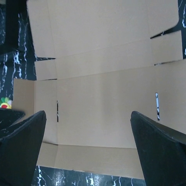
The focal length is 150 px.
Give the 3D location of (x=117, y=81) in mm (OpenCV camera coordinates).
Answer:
(59, -28, 363)

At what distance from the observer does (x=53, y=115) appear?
1.366ft

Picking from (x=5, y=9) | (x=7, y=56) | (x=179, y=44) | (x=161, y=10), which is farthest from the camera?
(x=7, y=56)

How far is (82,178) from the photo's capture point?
1.208 feet

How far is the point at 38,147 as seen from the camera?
12.6 centimetres

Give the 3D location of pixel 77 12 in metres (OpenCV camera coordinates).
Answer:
(-0.045, -0.231, 0.433)

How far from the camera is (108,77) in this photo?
37.3 cm

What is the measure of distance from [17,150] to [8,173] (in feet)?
0.043

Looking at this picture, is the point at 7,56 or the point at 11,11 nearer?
the point at 11,11

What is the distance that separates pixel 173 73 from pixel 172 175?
0.288 meters

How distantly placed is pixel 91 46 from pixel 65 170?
0.331 metres

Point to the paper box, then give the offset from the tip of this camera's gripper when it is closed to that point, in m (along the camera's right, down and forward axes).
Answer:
(107, 97), offset (0.040, -0.011, 0.219)

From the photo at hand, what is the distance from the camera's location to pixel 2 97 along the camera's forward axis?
0.474 m

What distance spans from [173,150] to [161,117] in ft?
0.871

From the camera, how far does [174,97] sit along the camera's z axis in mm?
314

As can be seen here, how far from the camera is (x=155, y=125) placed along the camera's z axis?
0.104 metres

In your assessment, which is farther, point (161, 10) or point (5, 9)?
point (5, 9)

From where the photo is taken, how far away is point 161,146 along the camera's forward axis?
8.7 centimetres
